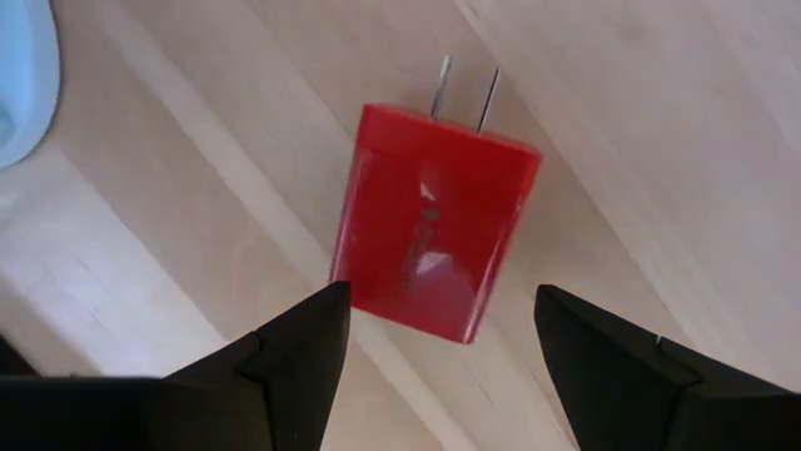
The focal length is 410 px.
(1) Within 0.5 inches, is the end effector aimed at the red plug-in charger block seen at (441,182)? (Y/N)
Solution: N
